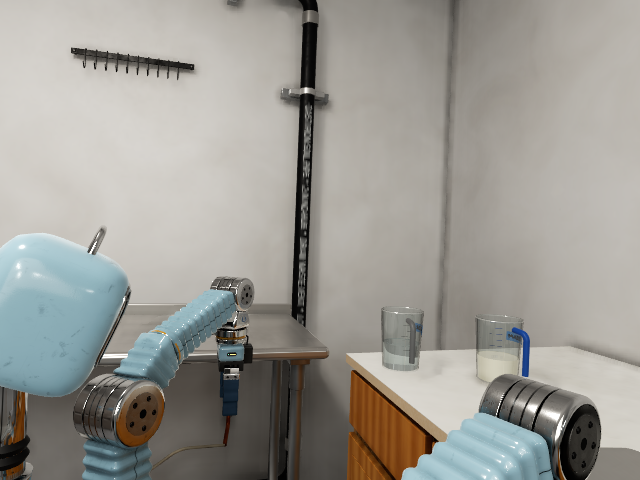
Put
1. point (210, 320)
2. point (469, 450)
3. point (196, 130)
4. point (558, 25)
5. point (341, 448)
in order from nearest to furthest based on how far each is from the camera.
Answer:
point (469, 450) < point (210, 320) < point (558, 25) < point (196, 130) < point (341, 448)

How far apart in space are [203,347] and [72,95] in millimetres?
1274

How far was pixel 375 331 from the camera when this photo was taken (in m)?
2.180

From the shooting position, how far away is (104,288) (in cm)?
39.7

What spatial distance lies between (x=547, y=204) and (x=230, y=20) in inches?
60.64

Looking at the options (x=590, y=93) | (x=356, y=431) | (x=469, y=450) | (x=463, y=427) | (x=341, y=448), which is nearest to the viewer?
(x=469, y=450)

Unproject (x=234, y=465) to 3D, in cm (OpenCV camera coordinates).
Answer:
(-38.7, 102.1, 200.3)

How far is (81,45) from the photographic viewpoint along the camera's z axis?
1820 millimetres

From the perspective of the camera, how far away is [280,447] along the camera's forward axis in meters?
2.059

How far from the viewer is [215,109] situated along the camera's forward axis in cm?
196.5

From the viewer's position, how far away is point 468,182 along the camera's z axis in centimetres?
209.1

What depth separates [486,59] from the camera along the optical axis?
6.540 feet

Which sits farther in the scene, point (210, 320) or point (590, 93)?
point (590, 93)

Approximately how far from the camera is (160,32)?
1900 mm

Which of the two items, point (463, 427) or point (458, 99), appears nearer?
point (463, 427)

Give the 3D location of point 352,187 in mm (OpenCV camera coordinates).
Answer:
(157, -254, 2140)

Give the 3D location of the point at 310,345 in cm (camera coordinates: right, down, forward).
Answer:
(-2.8, 30.8, 129.0)

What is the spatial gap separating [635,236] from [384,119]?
122.6 cm

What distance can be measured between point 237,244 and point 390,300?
0.802 meters

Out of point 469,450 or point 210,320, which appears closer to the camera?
point 469,450

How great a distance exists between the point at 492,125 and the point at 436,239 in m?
0.618

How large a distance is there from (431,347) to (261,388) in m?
0.880

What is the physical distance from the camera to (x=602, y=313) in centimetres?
137.7
